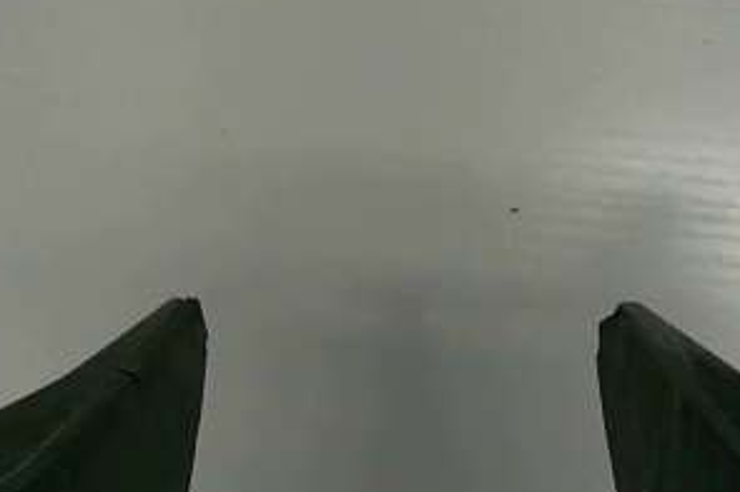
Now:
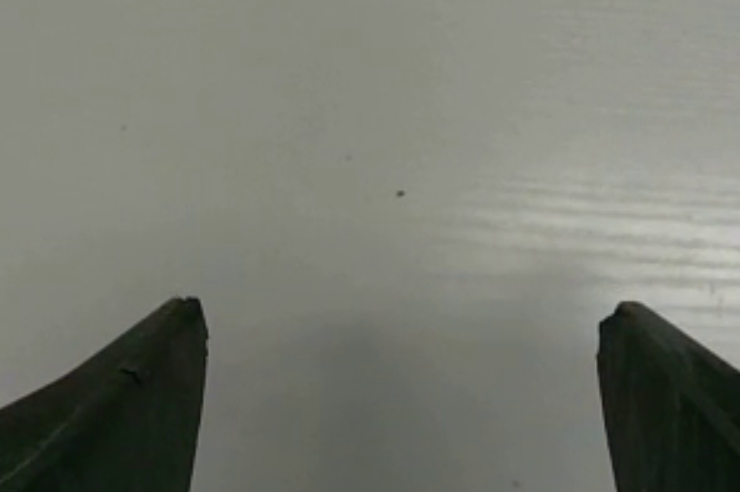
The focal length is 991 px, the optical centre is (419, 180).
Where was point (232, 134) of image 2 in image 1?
[339, 141]
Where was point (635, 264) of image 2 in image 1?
out of view
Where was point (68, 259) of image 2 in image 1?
[171, 267]
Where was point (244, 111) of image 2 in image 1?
[352, 117]
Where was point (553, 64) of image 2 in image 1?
[685, 71]
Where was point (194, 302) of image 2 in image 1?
on the gripper
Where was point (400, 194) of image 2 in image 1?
[516, 209]
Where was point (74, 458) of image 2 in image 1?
on the gripper
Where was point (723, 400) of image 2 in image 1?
on the gripper
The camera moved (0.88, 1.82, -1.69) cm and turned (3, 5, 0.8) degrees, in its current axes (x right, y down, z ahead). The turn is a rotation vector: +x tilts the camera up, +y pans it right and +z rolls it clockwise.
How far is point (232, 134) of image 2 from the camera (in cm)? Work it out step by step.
In image 1: (339, 141)
Lens distortion: small
Corrected for the turn = (339, 141) rotated by (-3, -5, -0.8) degrees = (251, 195)
Shift in y = 195 − 134 = 61 px
Pixels from centre = 195 − 180 = 15 px
Depth = (focal length × move down − pixels from centre × move ahead) / shift = (991 × 1.82 − 15 × (-1.69)) / 61 = (1803.62 − (-25.35)) / 61 = 1828.97 / 61 = 30.0 cm
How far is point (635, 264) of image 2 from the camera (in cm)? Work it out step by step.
In image 1: out of view, so can't triangulate
Depth ≈ 27.8 cm
